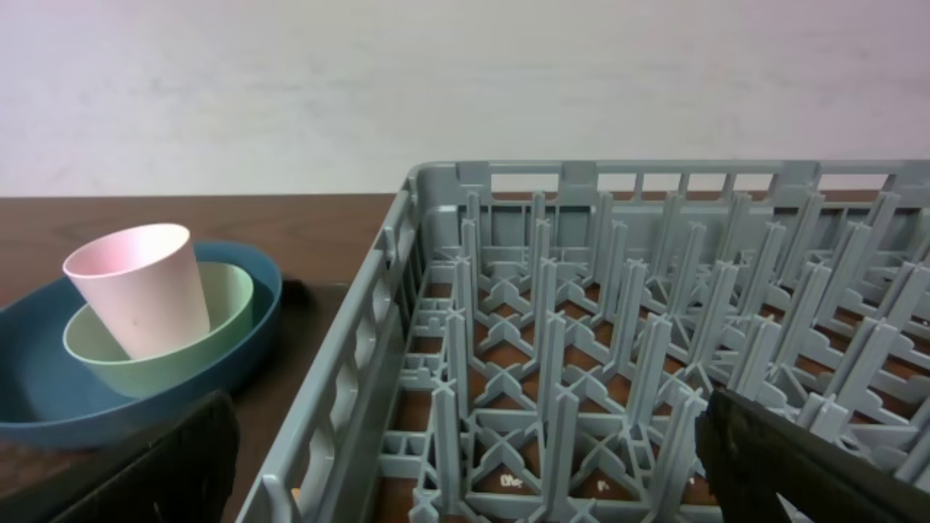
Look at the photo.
The horizontal offset in the image from the tool tip to the cup seen at (134, 275) is 8 inches to the left.
